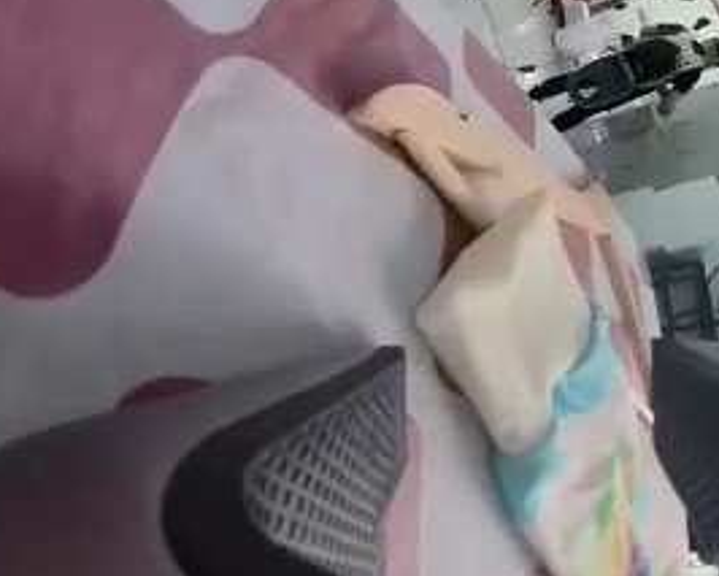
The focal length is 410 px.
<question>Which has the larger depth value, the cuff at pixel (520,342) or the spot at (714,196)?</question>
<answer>spot at (714,196)</answer>
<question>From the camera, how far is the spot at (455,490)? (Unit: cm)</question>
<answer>13.7</answer>
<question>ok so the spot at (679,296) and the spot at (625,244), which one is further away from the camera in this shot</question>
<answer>spot at (679,296)</answer>
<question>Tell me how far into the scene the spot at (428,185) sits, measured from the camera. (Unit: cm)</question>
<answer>14.1</answer>
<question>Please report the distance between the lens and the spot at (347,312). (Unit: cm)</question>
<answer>11.8</answer>
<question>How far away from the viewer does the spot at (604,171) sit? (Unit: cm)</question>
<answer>268.7</answer>
